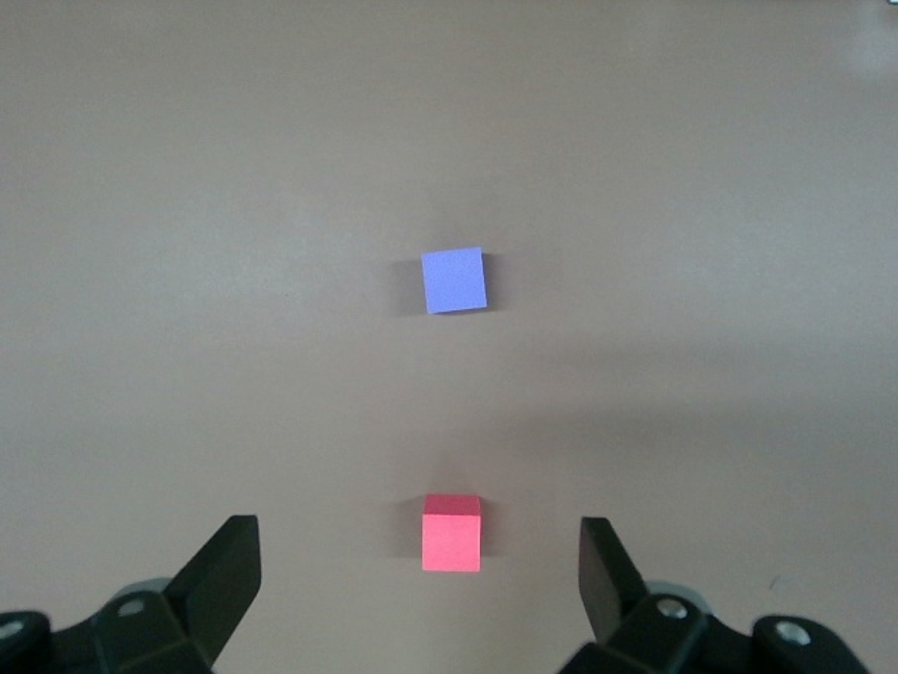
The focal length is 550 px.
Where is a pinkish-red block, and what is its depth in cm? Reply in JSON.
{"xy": [451, 527], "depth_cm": 57.0}
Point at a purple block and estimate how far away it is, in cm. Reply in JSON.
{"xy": [453, 273], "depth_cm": 54.2}
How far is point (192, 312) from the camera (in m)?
0.608
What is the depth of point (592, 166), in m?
0.592
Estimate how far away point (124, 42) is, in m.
0.584
